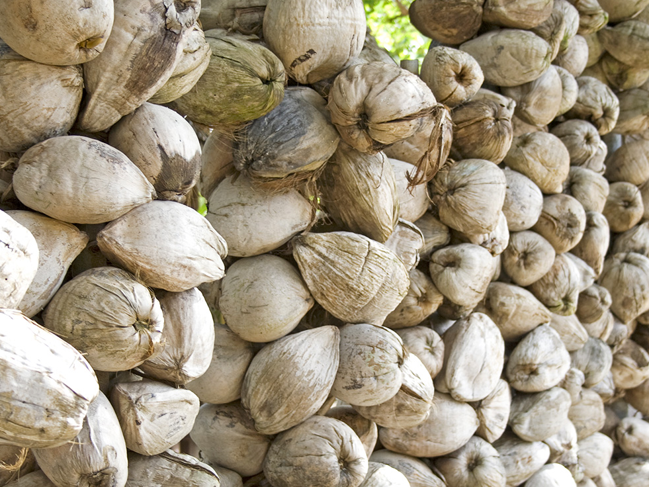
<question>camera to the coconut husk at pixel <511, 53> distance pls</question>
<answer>258.3cm</answer>
